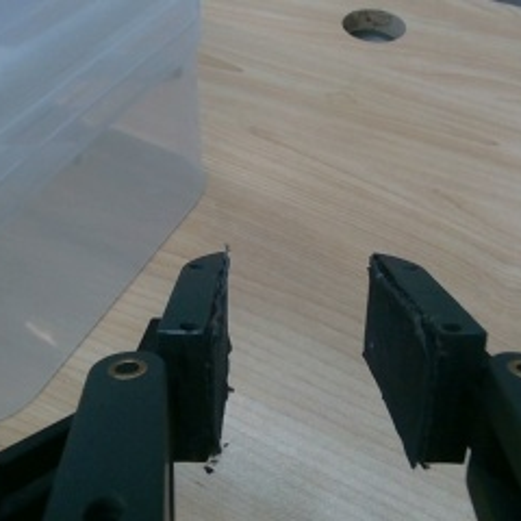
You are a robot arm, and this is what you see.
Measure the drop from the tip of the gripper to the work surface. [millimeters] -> 98 millimeters.
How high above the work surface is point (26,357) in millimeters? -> 21 millimeters.
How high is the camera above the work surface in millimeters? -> 193 millimeters.
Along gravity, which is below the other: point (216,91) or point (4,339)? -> Point (216,91).
